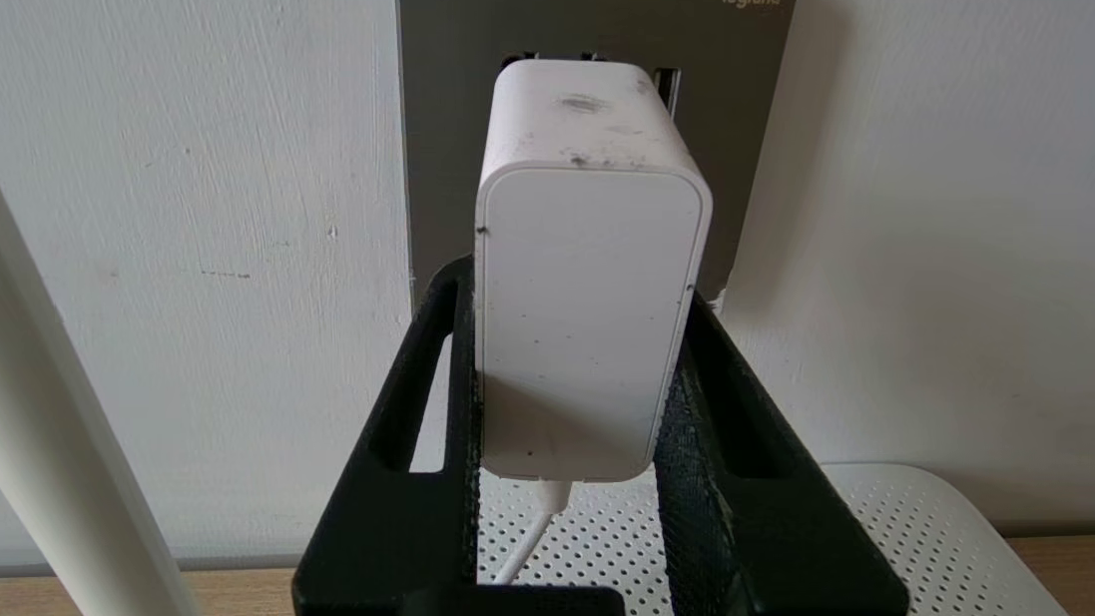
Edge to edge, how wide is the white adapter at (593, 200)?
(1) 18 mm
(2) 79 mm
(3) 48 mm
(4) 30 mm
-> (4) 30 mm
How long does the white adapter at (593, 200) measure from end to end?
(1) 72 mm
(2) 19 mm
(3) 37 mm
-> (1) 72 mm
